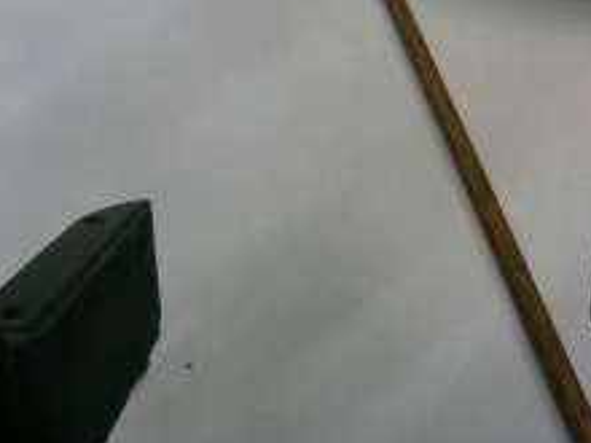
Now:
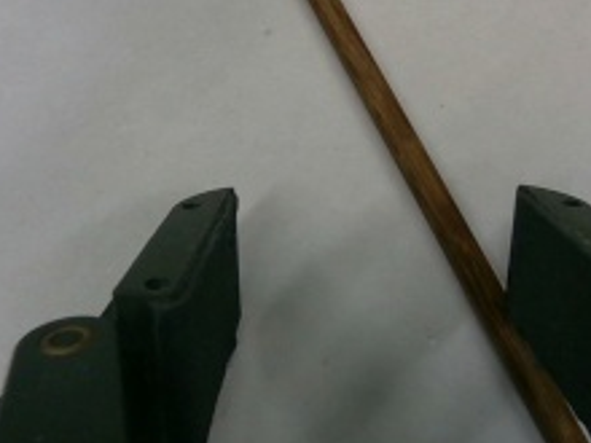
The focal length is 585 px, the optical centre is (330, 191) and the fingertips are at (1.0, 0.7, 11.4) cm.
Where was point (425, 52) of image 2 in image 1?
[505, 137]
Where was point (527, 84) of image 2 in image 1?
[578, 170]
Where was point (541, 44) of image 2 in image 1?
[589, 141]
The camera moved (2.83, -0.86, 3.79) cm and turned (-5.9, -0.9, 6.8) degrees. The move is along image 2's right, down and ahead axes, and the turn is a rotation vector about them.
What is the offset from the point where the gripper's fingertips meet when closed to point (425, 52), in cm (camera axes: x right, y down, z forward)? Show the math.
In image 1: (505, 137)
Lens distortion: small
Corrected for the turn = (505, 137) rotated by (5.9, 0.9, -6.8) degrees = (507, 54)
Shift in x = 507 − 425 = 82 px
Pixels from centre = 507 − 330 = 177 px
Depth = (focal length × move right − pixels from centre × move ahead) ÷ shift = (585 × 2.83 − 177 × 3.79) ÷ 82 = (1655.55 − 670.83) ÷ 82 = 984.72 ÷ 82 = 12.0 cm
Right of the camera = (x − centre x) × depth ÷ focal length = (425 − 330) × 12.0 ÷ 585 = 1.9 cm
Down from the camera = (y − centre y) × depth ÷ focal length = (52 − 191) × 12.0 ÷ 585 = -2.9 cm
Offset = (right, down, depth) − fingertips = (1.9, -2.9, 12.0) − (1.0, 0.7, 11.4) = (0.9, -3.6, 0.6) cm
Would the fingertips close on that exact spot? no
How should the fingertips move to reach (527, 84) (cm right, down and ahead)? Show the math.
In image 1: (578, 170)
Lens distortion: small
Corrected for the turn = (578, 170) rotated by (5.9, 0.9, -6.8) degrees = (584, 79)
Shift in x = 584 − 527 = 57 px
Pixels from centre = 584 − 330 = 254 px
Depth = (focal length × move right − pixels from centre × move ahead) ÷ shift = (585 × 2.83 − 254 × 3.79) ÷ 57 = (1655.55 − 962.66) ÷ 57 = 692.89 ÷ 57 = 12.2 cm
Right of the camera = (x − centre x) × depth ÷ focal length = (527 − 330) × 12.2 ÷ 585 = 4.1 cm
Down from the camera = (y − centre y) × depth ÷ focal length = (84 − 191) × 12.2 ÷ 585 = -2.2 cm
Offset = (right, down, depth) − fingertips = (4.1, -2.2, 12.2) − (1.0, 0.7, 11.4) = (3.1, -2.9, 0.8) cm
Would the fingertips close on that exact spot? no
